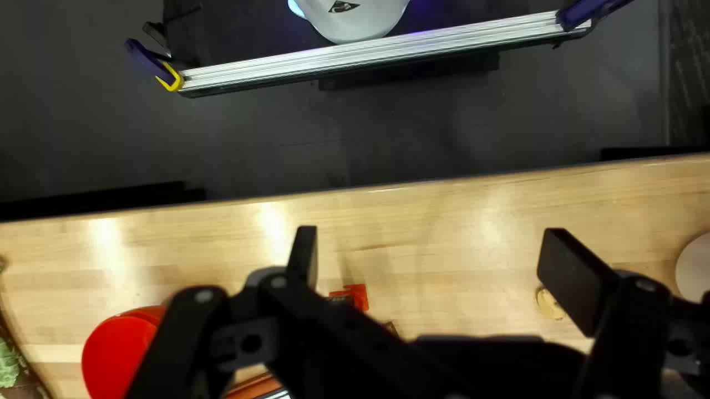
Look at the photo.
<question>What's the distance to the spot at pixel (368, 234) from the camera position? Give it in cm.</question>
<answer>It's about 45.8 centimeters away.</answer>
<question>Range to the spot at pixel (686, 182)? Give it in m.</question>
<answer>Close to 0.386 meters.</answer>
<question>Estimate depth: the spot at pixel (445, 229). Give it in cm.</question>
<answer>Depth: 43.9 centimeters.</answer>
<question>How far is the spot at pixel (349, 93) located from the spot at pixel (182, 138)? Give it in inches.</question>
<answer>It comes to 25.2 inches.</answer>
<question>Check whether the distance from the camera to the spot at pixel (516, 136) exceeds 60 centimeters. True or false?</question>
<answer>True</answer>
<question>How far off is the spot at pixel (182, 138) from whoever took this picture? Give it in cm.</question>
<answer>Looks like 148.5 centimeters.</answer>
